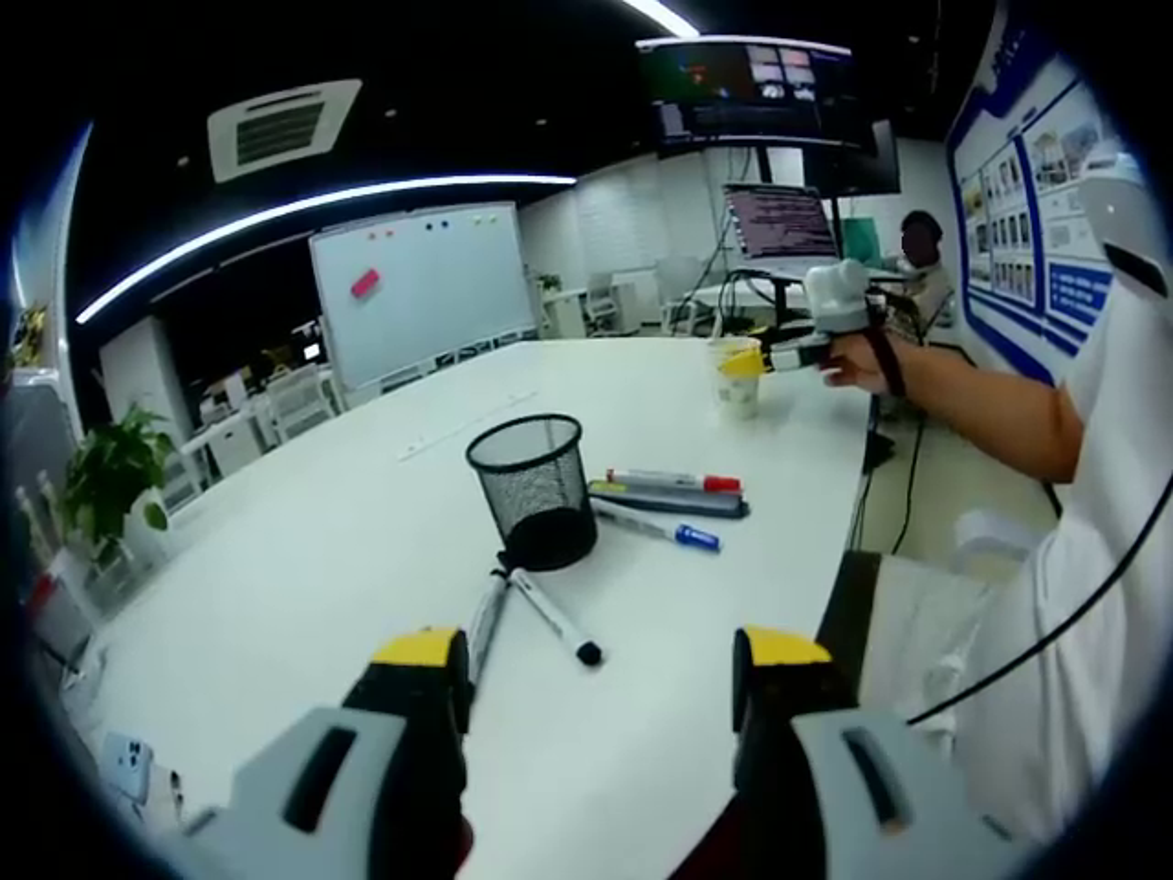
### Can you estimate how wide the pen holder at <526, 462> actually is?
approximately 72 mm

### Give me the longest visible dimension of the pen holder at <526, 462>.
approximately 125 mm

